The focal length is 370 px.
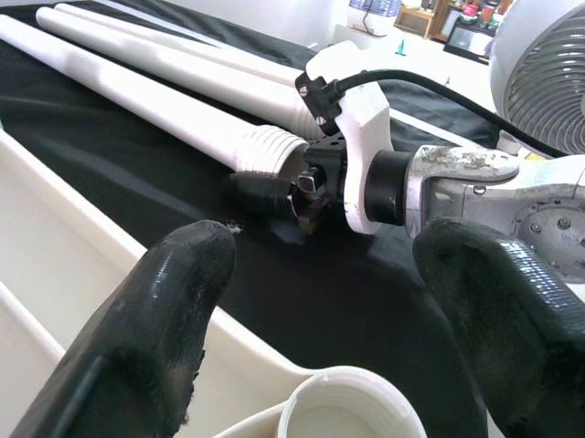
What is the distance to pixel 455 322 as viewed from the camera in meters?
0.082

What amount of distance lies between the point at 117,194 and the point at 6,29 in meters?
0.306

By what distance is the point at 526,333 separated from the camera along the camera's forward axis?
6.1 centimetres

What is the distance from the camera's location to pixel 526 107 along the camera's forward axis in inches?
20.67

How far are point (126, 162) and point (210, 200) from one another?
7.2 cm

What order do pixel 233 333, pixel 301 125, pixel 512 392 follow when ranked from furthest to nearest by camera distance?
pixel 301 125 > pixel 233 333 > pixel 512 392

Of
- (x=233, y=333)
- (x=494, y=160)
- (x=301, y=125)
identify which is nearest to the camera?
(x=233, y=333)

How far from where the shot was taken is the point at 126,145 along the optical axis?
0.286m

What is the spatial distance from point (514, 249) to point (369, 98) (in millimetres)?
159

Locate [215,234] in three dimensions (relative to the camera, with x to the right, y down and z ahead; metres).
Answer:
(-0.020, 0.005, 0.093)

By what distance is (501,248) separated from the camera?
0.070 m

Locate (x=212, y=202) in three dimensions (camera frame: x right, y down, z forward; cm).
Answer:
(-5.6, -1.0, 25.2)

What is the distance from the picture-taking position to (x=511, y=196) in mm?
184

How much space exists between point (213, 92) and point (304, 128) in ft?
0.335

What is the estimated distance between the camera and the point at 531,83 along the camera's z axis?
0.505 metres

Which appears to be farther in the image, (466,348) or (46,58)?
(46,58)

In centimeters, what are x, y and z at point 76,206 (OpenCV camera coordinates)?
(-11.8, -0.5, 19.7)

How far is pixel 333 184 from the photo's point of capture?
229 millimetres

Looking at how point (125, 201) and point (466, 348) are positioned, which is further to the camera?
point (125, 201)

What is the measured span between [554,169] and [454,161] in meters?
0.046

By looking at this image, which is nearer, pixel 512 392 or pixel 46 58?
pixel 512 392

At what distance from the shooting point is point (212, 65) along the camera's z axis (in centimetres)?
36.6

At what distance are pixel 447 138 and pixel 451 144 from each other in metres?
0.013
